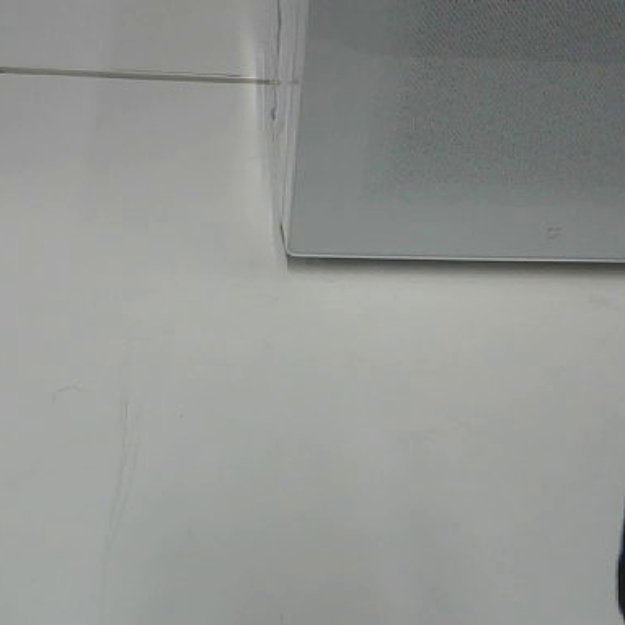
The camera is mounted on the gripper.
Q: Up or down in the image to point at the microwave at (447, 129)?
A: up
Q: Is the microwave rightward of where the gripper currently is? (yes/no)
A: yes
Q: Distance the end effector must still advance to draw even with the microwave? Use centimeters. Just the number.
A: 37.0
